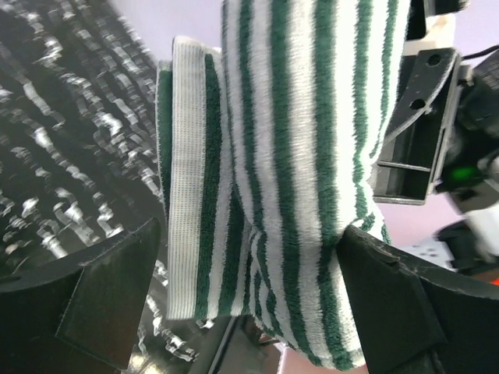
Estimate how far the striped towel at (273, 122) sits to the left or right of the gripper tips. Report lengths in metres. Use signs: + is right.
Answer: 0.010
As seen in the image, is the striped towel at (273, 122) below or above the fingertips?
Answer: above
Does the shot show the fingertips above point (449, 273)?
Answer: yes
